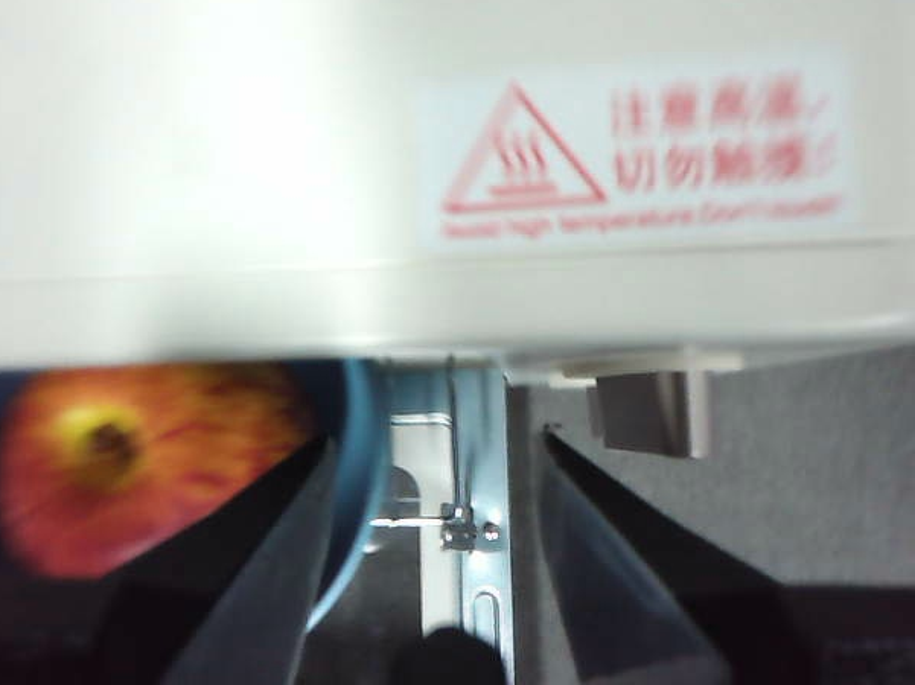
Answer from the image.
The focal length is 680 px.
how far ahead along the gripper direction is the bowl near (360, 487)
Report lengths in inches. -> 1.2 in
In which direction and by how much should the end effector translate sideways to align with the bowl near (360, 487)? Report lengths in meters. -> left by 0.020 m
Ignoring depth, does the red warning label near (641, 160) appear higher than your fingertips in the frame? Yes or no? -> yes
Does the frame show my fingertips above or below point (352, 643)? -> above
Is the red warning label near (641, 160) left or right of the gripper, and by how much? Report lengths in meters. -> right by 0.027 m
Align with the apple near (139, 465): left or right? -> left
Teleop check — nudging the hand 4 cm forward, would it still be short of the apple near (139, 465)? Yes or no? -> no
